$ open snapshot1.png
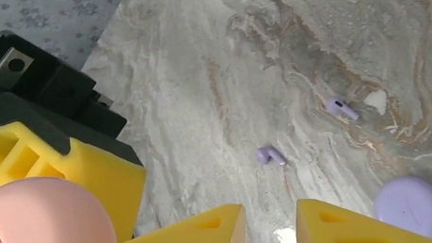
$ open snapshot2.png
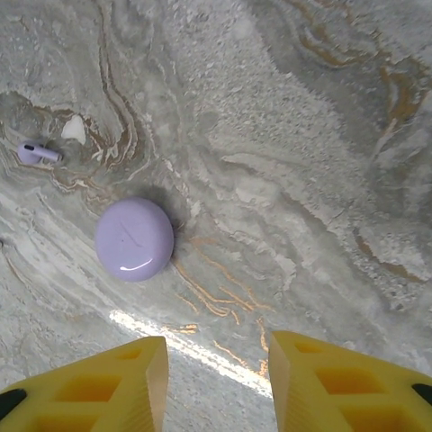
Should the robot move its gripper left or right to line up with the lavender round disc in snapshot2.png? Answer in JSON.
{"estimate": "left"}
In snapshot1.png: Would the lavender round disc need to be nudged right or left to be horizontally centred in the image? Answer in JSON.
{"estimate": "left"}
